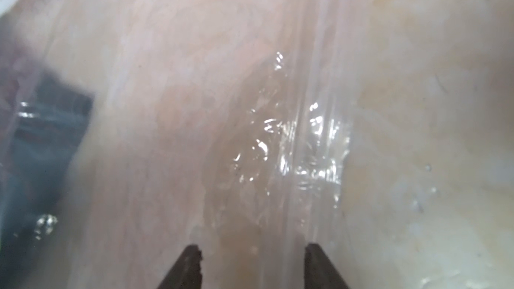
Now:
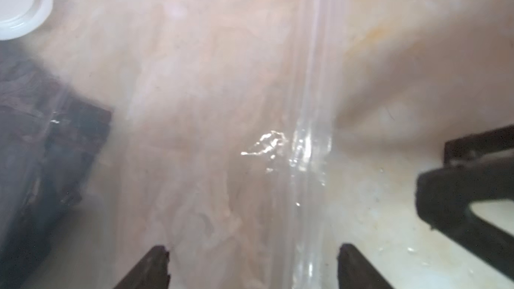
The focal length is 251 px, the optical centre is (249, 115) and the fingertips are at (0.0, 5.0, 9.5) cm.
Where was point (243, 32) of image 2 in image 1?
out of view
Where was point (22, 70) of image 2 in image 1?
out of view
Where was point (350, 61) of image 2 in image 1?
[381, 12]
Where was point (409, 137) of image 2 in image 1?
[473, 118]
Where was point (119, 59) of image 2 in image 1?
[100, 36]
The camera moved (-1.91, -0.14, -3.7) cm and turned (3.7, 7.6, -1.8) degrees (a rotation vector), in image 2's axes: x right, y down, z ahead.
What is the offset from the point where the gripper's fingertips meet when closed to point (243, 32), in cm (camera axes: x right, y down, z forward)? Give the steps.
Same point in image 1: out of view, so can't triangulate
Depth by eye ≈ 17.8 cm
Right of the camera ≈ -0.4 cm
Down from the camera ≈ -5.5 cm
Offset = (right, down, depth) − fingertips = (-0.4, -5.5, 17.8) − (0.0, 5.0, 9.5) = (-0.4, -10.5, 8.3) cm
Between the fingers? no
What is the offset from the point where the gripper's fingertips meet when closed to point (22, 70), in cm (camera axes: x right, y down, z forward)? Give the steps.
Same point in image 1: out of view, so can't triangulate
Depth by eye ≈ 19.0 cm
Right of the camera ≈ -17.3 cm
Down from the camera ≈ -3.2 cm
Offset = (right, down, depth) − fingertips = (-17.3, -3.2, 19.0) − (0.0, 5.0, 9.5) = (-17.3, -8.2, 9.5) cm
Between the fingers? no
